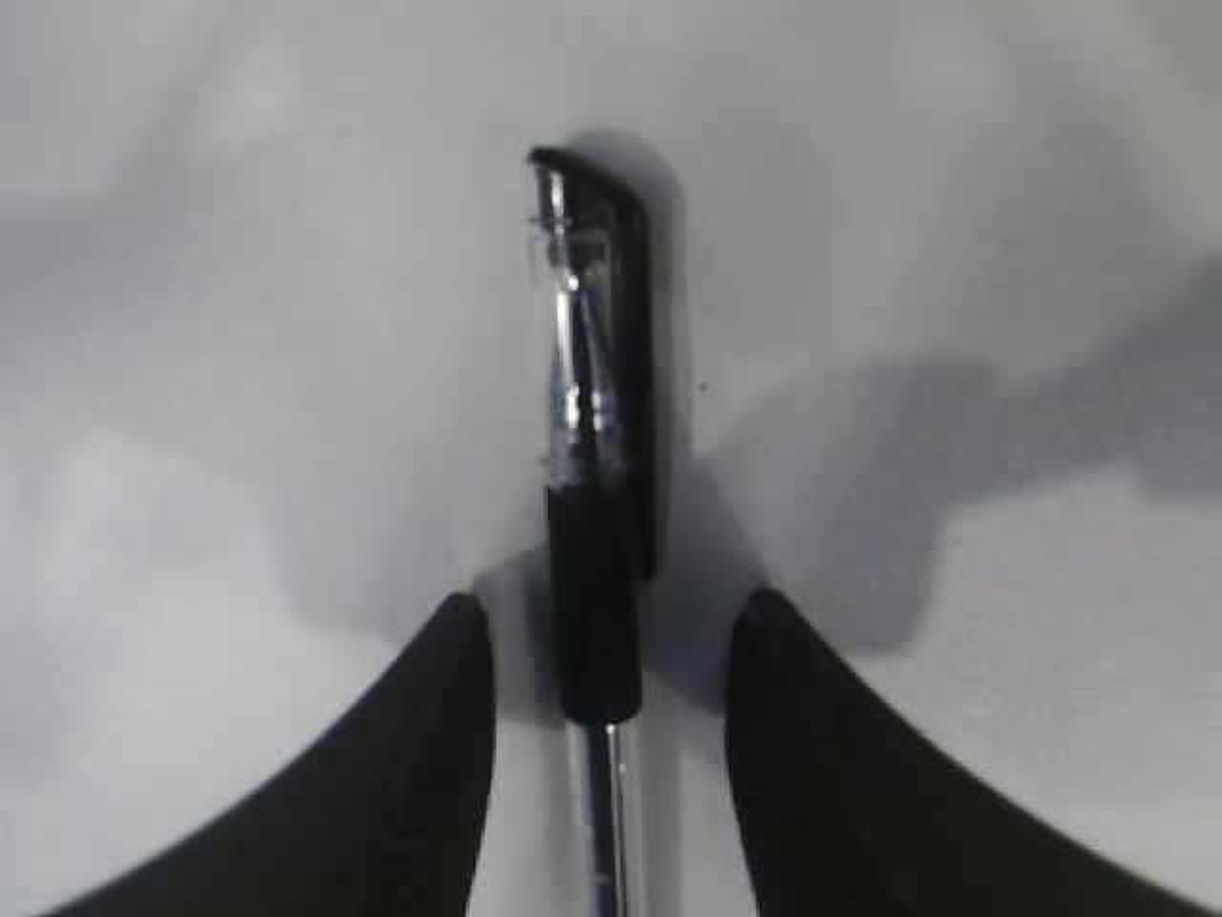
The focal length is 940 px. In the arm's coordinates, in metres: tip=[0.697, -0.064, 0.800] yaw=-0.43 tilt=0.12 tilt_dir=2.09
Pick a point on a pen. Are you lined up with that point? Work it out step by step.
Pen: at (596, 575)
Going straight down, the gripper lands at: (605, 618)
Offset right in the picture ≈ 0.000 m
Offset up in the picture ≈ 0.010 m
Picture right, in the arm's axes = (cos(yaw), sin(yaw)) = (cos(-0.43), sin(-0.43)) = (0.909, -0.417)
Picture up, in the arm's axes = (-sin(yaw), cos(yaw)) = (0.417, 0.909)
Move = offset right * picture right + offset up * picture up = 0.000 * (0.909, -0.417) + 0.010 * (0.417, 0.909) = (0.004, 0.009) m
Target = tip + move = (0.697, -0.064) + (0.004, 0.009) = (0.701, -0.055) m
Length of the move = sqrt(0.004^2 + 0.009^2) = 0.010 m
Lined up (within 0.02 m)? 0.010 < 0.02, so yes
